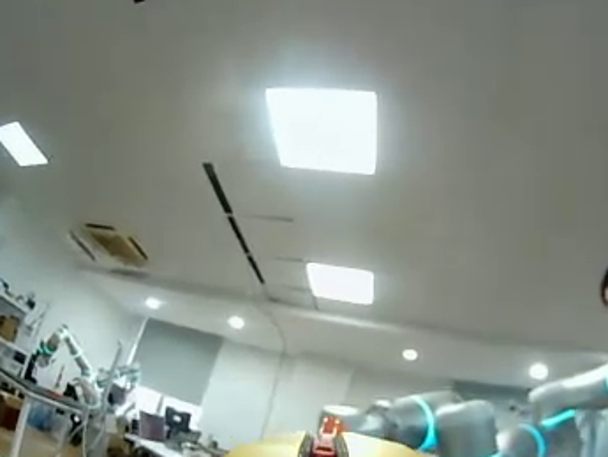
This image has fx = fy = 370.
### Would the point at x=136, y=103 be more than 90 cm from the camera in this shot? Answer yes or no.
yes

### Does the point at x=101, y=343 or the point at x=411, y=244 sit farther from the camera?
point at x=101, y=343

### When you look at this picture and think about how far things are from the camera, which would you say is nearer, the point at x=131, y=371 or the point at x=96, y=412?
point at x=96, y=412

